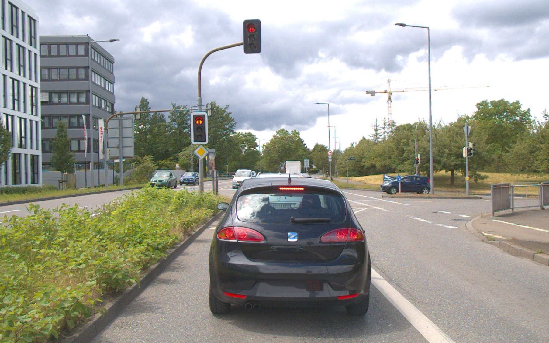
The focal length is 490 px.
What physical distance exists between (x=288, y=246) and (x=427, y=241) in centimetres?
734

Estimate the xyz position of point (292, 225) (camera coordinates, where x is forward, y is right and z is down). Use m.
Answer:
(4.75, 0.17, 0.50)

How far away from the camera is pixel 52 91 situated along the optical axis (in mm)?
71787

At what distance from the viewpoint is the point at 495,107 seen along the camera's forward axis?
63.9 metres

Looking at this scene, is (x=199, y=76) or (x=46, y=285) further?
(x=199, y=76)

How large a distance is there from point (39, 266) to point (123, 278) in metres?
1.48

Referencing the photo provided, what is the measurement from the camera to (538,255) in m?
8.86

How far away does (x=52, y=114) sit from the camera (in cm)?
7168

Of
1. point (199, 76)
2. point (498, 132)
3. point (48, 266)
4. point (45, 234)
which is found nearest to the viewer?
point (48, 266)

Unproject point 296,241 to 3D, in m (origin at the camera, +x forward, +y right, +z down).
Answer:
(4.80, 0.21, 0.65)

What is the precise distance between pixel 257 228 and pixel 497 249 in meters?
7.04

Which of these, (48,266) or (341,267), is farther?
(48,266)

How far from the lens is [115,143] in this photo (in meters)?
42.1

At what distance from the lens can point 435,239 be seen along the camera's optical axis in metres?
11.5

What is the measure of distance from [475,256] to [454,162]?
3742 cm

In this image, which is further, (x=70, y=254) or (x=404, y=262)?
(x=404, y=262)

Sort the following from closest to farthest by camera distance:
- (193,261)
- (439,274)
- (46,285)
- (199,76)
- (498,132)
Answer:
1. (46,285)
2. (439,274)
3. (193,261)
4. (199,76)
5. (498,132)

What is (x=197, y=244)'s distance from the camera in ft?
34.0

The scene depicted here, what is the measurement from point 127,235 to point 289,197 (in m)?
3.98

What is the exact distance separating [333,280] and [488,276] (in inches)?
152

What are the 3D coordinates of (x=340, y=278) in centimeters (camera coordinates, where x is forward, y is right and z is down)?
(467, 63, 97)

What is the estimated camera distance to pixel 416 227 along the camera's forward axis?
14159 millimetres

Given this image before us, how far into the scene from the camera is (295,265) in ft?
15.1
